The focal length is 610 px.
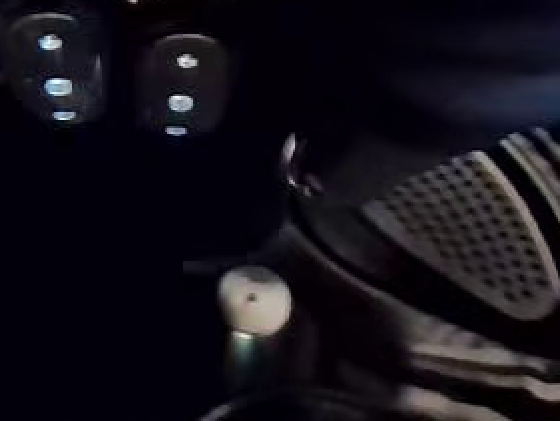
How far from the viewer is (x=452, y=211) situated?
0.508 m

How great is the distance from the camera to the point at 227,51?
3.86 inches

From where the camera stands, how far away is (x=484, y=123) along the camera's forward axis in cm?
11.0

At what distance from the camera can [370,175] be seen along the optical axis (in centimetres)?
12.5

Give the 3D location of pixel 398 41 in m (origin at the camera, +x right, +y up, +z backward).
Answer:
(0.019, 0.028, -0.100)

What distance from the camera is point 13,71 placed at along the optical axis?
0.084m

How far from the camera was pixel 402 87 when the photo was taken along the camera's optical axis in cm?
10.6

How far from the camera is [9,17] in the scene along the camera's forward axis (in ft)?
0.263

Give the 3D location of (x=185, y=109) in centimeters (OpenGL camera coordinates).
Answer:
(-1.6, 1.7, -10.2)

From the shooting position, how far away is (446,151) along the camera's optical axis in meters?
0.118

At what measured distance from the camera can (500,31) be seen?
92 millimetres

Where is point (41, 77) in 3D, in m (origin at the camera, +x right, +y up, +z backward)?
(-0.036, 0.020, -0.087)
